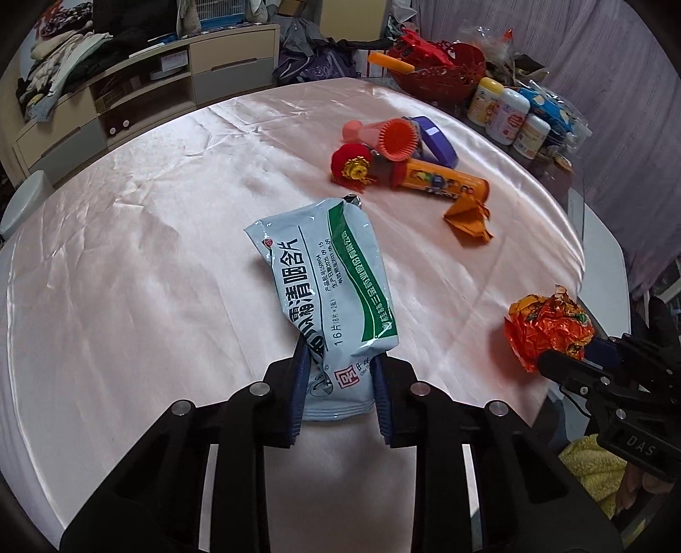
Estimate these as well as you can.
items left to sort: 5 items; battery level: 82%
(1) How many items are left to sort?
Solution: There are 5 items left to sort.
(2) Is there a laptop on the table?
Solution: No, there isn't.
(3) I need the actual distance from the pink tablecloth seen at [149, 255] to the spot at [396, 411], not the on-screen one. (in cm)
Solution: Around 19.1 centimeters, point to point.
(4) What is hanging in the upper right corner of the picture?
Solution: It is a light purple curtain.
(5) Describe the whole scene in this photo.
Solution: A black gripper holds a pale packet with a green stripe and Chinese writing over a table covered in shiny pale pink cloth. Some small colourful items and a crumpled orange wrapper are also on the table, and part of another gripper shows at the right. Behind the table are a low cabinet with clothes piled on it, a cluster of bottles and bags, and a light purple curtain.
(6) So how far away from us is the spot at [367, 89] in this picture in cm?
Solution: Around 36.9 centimeters.
(7) Depth difference? the spot at [538, 230] vs. the pink tablecloth seen at [149, 255]. (in cm)
Solution: by 7.7 centimeters
